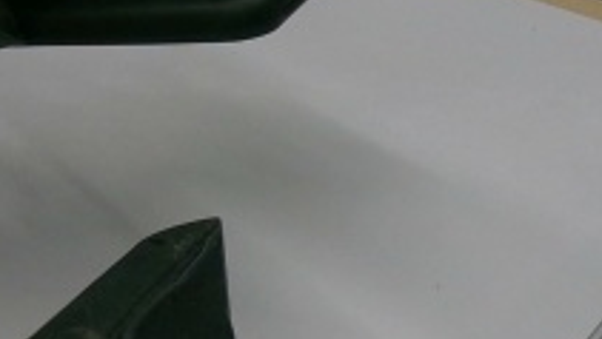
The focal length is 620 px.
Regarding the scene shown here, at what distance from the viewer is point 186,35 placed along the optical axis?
181 millimetres

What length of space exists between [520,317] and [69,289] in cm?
17.5

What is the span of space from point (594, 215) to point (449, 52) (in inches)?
6.95

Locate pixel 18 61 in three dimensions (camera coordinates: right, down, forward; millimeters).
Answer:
(-171, -66, 426)

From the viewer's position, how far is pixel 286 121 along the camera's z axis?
35.0cm

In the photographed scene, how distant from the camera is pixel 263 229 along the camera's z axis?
0.911 ft

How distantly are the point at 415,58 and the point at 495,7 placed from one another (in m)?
0.113

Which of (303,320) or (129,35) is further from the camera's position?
(303,320)

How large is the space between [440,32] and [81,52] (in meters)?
0.237

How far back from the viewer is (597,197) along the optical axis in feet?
0.904

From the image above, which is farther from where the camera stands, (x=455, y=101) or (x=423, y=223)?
(x=455, y=101)

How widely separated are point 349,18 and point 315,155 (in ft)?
0.575

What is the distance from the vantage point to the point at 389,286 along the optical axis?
243 mm

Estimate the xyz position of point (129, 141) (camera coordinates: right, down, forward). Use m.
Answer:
(-0.086, -0.014, 0.343)

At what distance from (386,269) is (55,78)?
0.831 feet

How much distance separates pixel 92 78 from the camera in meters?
0.402

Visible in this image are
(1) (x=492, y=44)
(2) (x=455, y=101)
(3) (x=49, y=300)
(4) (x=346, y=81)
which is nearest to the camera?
(3) (x=49, y=300)

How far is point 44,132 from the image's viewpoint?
1.164 feet

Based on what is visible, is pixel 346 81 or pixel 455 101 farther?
pixel 346 81

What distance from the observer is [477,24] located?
446mm

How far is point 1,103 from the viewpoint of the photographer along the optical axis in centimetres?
38.2

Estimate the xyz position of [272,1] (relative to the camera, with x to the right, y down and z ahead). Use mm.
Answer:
(-7, -46, 177)

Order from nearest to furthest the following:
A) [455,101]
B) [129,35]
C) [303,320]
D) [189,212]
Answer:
[129,35], [303,320], [189,212], [455,101]
